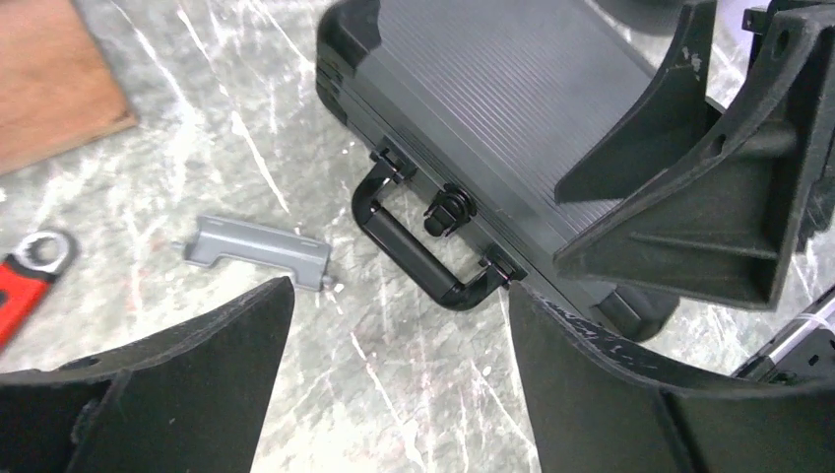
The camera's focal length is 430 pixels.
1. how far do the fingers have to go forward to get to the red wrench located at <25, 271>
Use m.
0.082 meters along the approach axis.
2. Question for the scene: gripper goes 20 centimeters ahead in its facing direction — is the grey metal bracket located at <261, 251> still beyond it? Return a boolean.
false
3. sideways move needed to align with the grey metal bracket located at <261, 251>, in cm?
11.7 centimeters to the left to line up with the grey metal bracket located at <261, 251>.
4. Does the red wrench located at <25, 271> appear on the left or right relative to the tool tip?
From what I can see, left.
